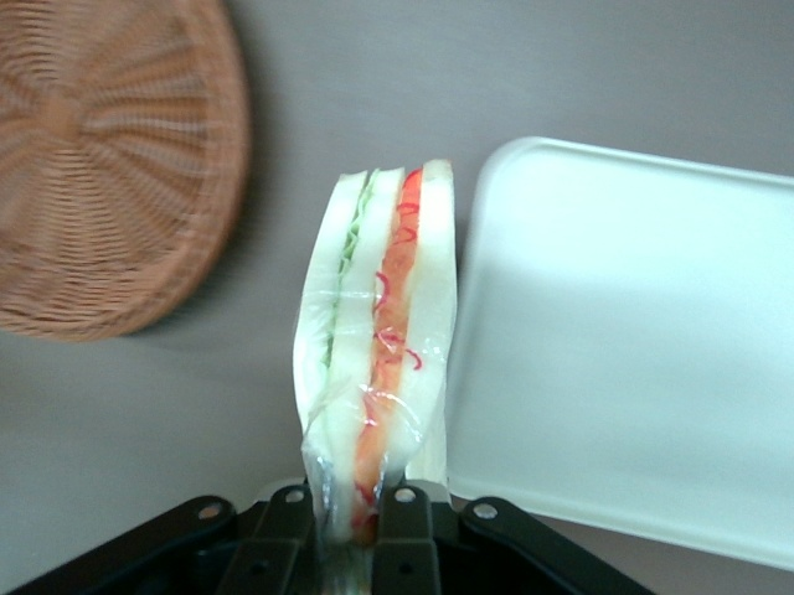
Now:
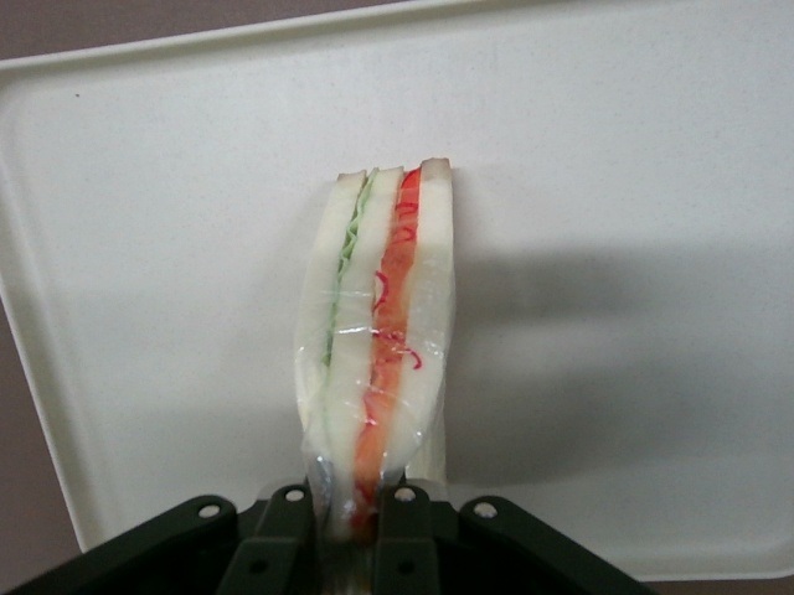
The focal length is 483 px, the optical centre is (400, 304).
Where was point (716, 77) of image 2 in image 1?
out of view
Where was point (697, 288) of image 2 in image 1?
out of view
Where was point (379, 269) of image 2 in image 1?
moved
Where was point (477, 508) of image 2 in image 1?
on the gripper
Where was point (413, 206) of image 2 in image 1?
moved
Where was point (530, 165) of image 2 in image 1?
out of view
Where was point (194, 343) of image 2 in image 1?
[569, 342]
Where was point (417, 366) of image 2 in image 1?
moved
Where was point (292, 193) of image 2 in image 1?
[685, 268]
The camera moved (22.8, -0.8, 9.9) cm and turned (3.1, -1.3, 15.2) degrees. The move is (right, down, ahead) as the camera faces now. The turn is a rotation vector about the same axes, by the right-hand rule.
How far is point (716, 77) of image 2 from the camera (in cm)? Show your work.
Same point in image 1: out of view, so can't triangulate
Estimated depth ~ 18.5 cm
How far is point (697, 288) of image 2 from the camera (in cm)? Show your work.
Same point in image 1: out of view, so can't triangulate
Estimated depth ~ 20.4 cm
